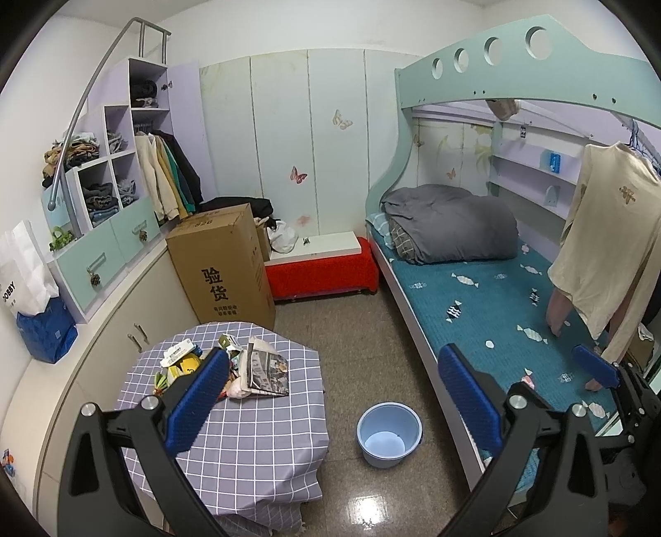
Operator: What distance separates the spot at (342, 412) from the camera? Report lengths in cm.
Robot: It's 114.7 cm away.
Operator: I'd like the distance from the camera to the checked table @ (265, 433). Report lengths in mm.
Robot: The depth is 433 mm.
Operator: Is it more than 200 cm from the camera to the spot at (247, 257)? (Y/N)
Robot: N
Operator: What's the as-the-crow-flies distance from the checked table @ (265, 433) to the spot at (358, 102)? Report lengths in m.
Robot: About 1.904 m apart.
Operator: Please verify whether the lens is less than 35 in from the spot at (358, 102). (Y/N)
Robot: N
